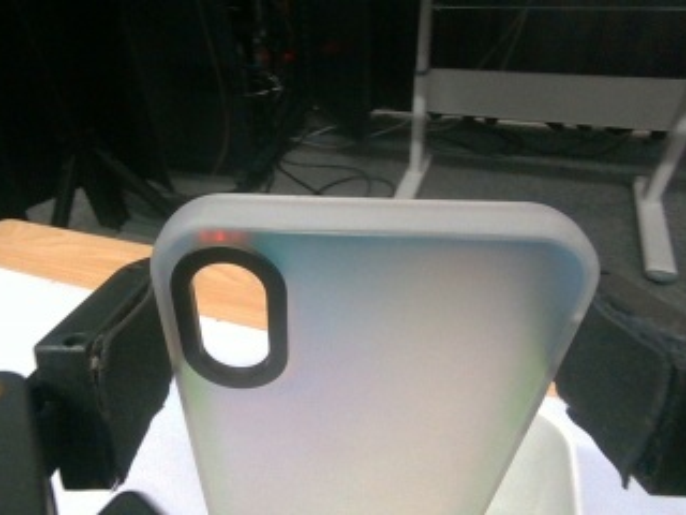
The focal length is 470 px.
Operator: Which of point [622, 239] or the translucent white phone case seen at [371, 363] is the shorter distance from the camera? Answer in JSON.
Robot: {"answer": "translucent white phone case seen at [371, 363]"}
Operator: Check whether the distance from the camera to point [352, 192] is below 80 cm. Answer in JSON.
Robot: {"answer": false}
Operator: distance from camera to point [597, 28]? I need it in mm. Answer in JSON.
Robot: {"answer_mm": 1501}
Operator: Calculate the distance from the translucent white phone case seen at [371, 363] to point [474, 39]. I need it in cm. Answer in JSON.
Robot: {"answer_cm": 175.7}
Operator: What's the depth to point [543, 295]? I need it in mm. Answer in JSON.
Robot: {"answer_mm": 71}
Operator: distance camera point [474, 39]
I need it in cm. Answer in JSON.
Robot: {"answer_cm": 160.2}
